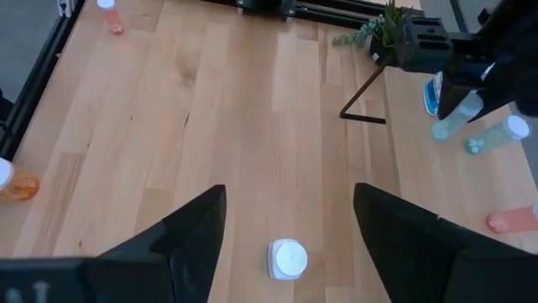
Q: Seen from the camera, is the motion left or right when the hand shifts sideways from where the white bottle near [288, 258] is to where the pink-red bottle near [513, 220] is?
A: right
Q: If the pink-red bottle near [513, 220] and the white bottle near [288, 258] were packed into a tray keeping their left-to-right order from the photo, which end would the pink-red bottle near [513, 220] go in, right or left?
A: right
